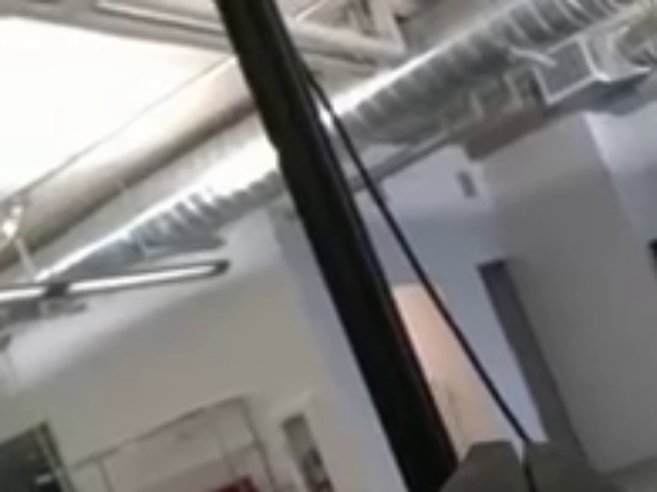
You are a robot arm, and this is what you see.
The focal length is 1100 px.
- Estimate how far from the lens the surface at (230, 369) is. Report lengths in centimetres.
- 574 cm
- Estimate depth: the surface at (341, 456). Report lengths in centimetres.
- 562 cm
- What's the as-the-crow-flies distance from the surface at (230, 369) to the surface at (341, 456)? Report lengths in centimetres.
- 74 cm
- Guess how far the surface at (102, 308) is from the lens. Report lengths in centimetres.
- 586 cm
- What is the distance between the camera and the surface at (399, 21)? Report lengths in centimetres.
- 499 cm
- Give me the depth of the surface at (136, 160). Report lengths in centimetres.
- 533 cm
